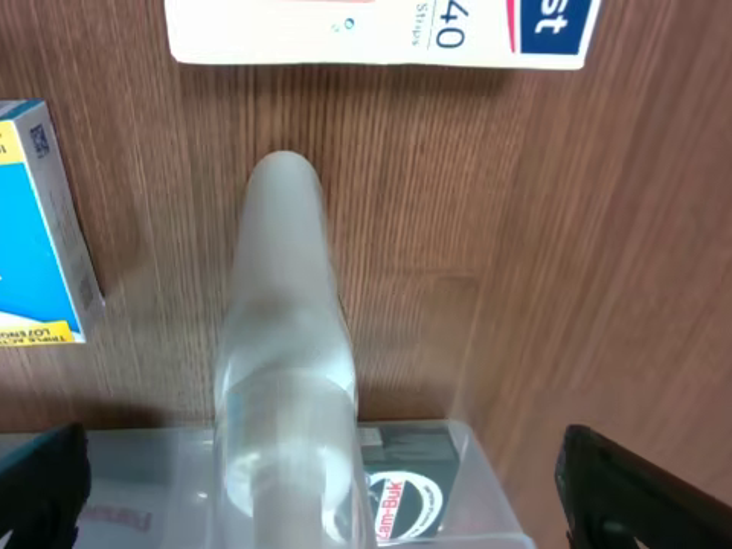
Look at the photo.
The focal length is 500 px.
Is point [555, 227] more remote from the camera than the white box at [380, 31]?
Yep.
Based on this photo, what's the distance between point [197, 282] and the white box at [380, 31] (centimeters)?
They're about 12.2 centimeters apart.
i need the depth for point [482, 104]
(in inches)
The depth is 7.1 inches.
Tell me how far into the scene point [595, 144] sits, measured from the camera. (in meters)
Roughly 0.196 meters.
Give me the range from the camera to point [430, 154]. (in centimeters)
Roughly 18.7 centimeters from the viewpoint.
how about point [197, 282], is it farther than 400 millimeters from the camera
Nope.
